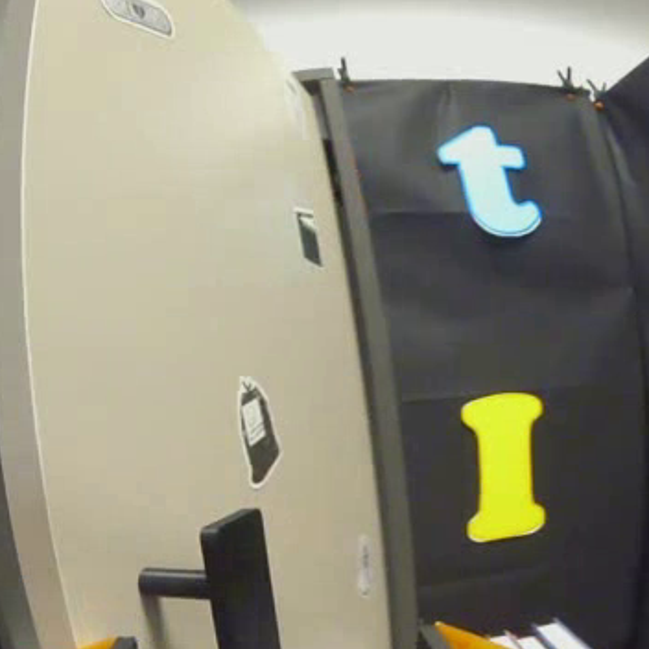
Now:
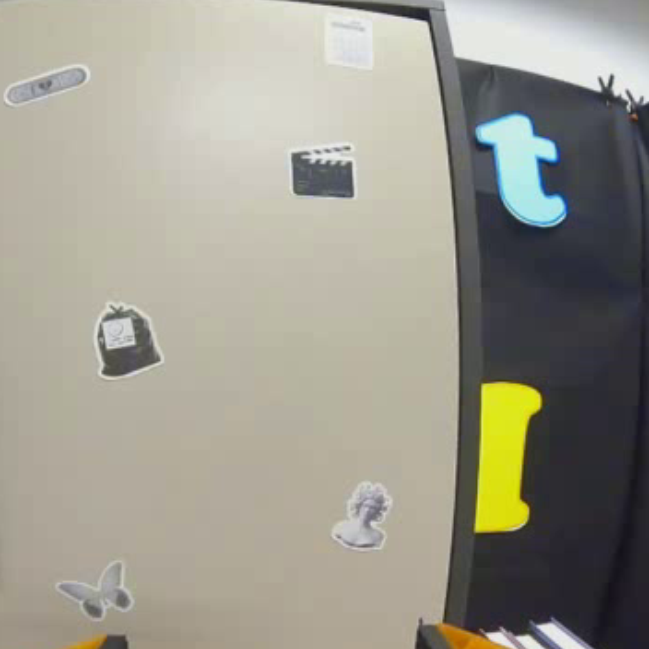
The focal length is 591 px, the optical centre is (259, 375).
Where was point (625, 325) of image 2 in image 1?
[619, 318]
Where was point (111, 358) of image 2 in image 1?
moved
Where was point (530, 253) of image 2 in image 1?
[509, 263]
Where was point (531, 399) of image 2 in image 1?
[531, 405]
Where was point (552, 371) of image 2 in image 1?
[549, 375]
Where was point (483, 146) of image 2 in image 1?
[447, 166]
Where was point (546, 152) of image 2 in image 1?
[512, 159]
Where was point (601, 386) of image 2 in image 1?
[601, 382]
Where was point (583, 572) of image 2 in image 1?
[608, 566]
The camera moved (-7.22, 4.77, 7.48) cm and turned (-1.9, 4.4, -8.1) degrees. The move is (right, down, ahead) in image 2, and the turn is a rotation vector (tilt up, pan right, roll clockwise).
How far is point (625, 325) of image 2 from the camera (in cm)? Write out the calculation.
Match in image 1: (619, 318)
Lens distortion: too large to triangulate
Estimated depth ≈ 106.9 cm
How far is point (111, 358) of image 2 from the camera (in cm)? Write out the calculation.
Match in image 1: it moved, so can't triangulate
Estimated depth ≈ 34.8 cm
